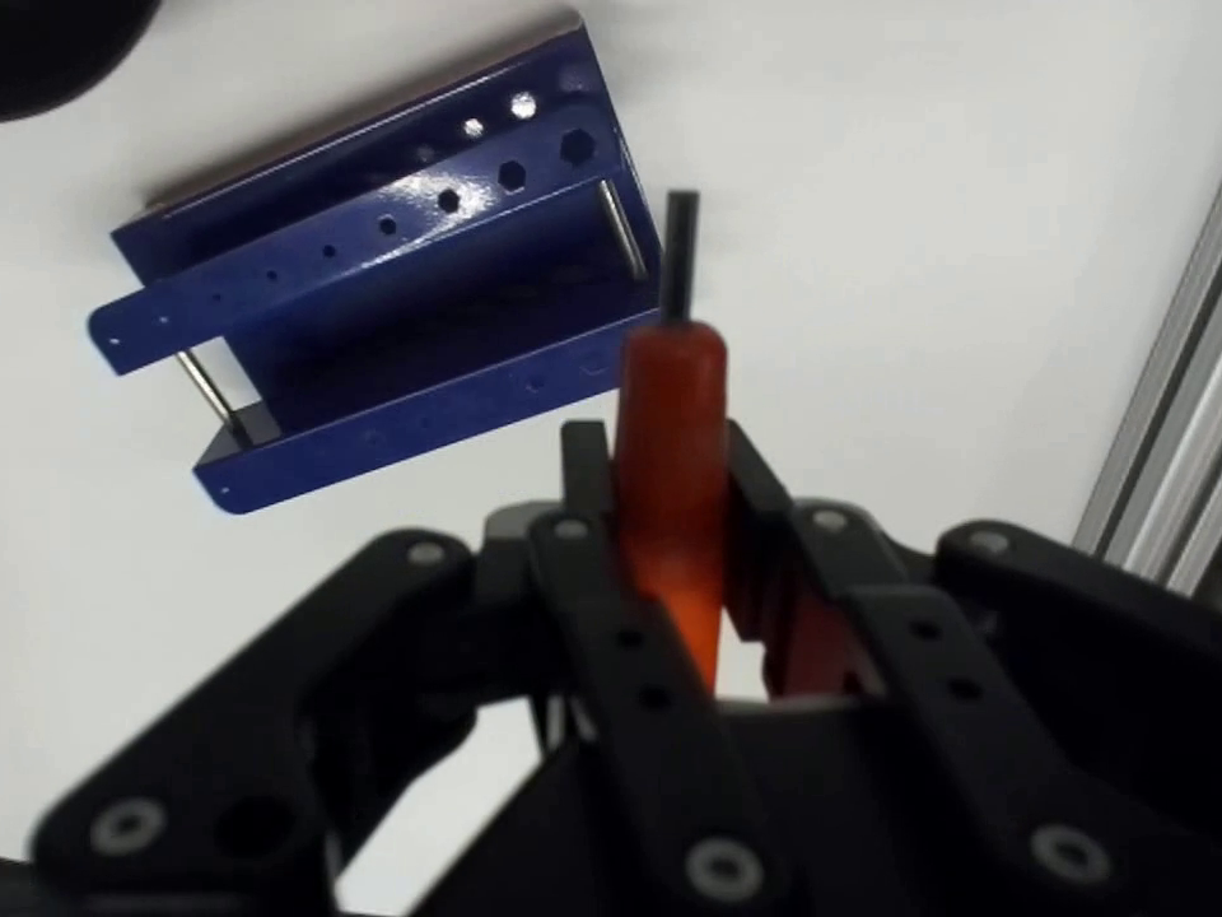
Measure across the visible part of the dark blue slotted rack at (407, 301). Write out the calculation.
Actual size ≈ 12.0 cm
Edge pixels: (319, 143), (455, 441)
Apparent size = √((455 − 319)² + (441 − 143)²) = 328 px
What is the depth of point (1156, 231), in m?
0.36
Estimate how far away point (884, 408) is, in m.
0.41
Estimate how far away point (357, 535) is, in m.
0.46
